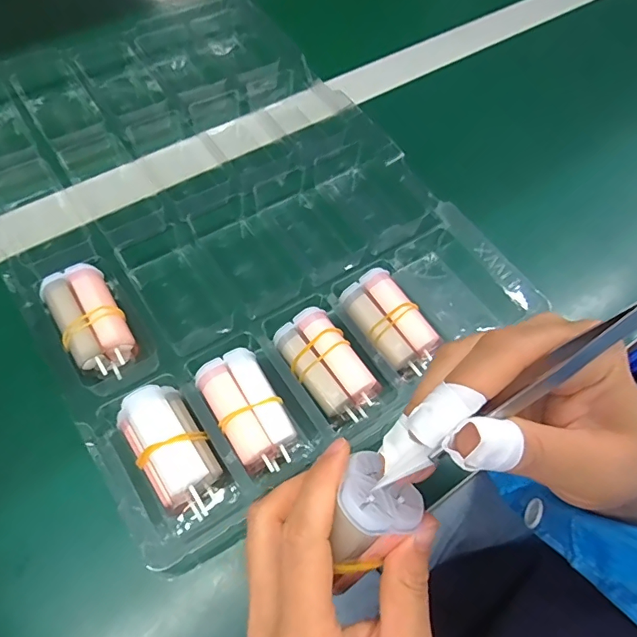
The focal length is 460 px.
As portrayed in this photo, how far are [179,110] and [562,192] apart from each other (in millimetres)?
1058

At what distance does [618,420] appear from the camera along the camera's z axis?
0.559 ft

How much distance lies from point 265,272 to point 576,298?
1283 mm

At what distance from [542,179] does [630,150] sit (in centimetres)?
17.4

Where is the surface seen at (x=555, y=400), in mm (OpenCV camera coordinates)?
(91, 32, 179)

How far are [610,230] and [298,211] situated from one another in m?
1.135

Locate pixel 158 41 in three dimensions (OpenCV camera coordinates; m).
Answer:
(-0.142, -0.242, 0.426)

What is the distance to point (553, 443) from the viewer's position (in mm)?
158

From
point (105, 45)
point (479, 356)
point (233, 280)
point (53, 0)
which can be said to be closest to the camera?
point (479, 356)

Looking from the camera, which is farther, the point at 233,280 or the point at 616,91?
the point at 616,91

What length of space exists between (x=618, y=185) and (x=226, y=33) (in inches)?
40.31

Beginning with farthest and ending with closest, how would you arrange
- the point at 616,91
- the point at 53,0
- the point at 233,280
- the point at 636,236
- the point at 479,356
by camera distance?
1. the point at 53,0
2. the point at 636,236
3. the point at 616,91
4. the point at 233,280
5. the point at 479,356

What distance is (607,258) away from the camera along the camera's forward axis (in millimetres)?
1261

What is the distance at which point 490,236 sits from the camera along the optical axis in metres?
1.311

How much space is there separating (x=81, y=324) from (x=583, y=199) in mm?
1225

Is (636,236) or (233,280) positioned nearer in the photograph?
(233,280)

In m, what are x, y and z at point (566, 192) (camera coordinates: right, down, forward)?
(0.594, -0.296, 1.167)

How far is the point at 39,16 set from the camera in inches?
54.94

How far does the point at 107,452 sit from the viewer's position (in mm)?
256

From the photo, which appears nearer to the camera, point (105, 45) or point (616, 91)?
point (105, 45)

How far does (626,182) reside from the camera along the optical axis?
3.638 ft

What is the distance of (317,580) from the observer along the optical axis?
160mm

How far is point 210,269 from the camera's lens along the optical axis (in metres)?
0.329
